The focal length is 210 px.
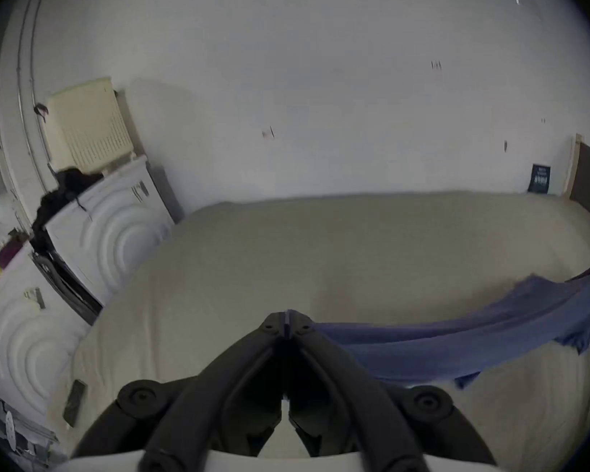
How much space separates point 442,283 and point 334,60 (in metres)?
0.712

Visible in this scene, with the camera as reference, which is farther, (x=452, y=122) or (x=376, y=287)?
(x=452, y=122)

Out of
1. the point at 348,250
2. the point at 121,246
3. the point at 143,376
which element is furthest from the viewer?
the point at 121,246

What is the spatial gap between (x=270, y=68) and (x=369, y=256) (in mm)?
691

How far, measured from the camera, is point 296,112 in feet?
2.116

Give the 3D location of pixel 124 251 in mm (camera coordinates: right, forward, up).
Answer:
(-708, 655, -72)

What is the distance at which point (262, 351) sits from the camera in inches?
2.97

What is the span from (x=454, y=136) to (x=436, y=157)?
0.116 meters

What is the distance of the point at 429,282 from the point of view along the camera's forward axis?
36.4cm

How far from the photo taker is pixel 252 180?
85.5 cm

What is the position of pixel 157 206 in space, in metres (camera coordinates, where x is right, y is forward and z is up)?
(-0.669, 0.850, 0.140)

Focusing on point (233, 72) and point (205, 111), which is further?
point (205, 111)

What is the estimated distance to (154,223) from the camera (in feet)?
2.703

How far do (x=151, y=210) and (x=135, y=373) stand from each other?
75.3cm

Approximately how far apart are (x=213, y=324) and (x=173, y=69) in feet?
3.220

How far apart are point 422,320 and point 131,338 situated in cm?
65.1

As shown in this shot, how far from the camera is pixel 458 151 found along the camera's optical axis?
574 mm

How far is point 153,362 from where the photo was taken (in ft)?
1.027

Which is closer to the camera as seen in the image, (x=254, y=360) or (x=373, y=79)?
(x=254, y=360)

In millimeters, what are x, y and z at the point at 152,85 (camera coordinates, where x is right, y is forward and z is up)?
(-659, 623, 699)

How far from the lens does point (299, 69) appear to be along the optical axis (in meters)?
0.542

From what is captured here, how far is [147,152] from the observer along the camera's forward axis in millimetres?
860

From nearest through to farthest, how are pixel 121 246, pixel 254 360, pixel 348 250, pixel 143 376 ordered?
pixel 254 360, pixel 143 376, pixel 348 250, pixel 121 246
